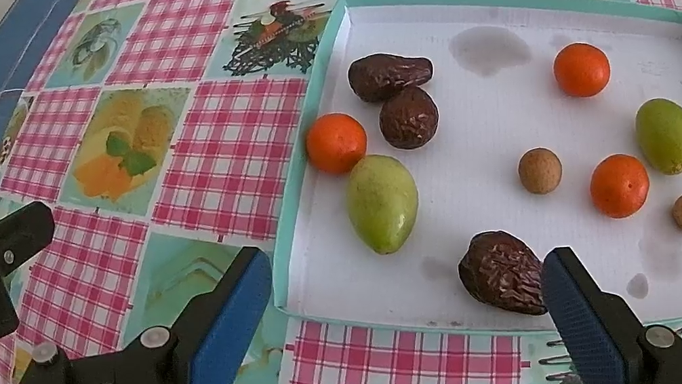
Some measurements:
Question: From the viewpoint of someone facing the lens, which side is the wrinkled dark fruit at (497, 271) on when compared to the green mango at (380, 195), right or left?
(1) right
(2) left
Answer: 2

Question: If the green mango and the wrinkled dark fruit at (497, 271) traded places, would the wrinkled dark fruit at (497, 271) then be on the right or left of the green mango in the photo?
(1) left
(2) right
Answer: 1

